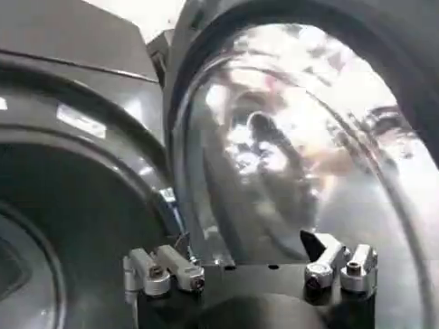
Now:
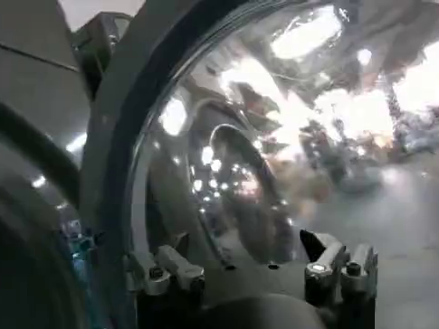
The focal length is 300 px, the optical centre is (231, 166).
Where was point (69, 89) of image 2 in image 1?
[152, 96]
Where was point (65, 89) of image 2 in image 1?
[150, 97]
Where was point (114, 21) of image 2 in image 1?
[174, 36]
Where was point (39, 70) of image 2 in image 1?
[135, 86]
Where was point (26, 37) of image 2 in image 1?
[125, 62]
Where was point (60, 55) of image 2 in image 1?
[144, 72]
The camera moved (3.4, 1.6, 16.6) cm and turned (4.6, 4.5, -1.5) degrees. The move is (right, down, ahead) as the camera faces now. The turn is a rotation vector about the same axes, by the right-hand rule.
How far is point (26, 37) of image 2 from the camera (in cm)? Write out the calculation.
Match in image 1: (125, 62)
Lens distortion: small
Corrected for the turn = (125, 62) rotated by (-4.6, -4.5, 1.5) degrees = (103, 83)
Parallax in x = 103 - 26 = 77 px
Pixels from centre = 103 - 231 = -128 px
Depth = (focal length * move right - pixels from centre * move ahead) / parallax = (300 * 3.4 - (-128) * 16.6) / 77 = (1020 - (-2124.8)) / 77 = 3144.8 / 77 = 40.8 cm
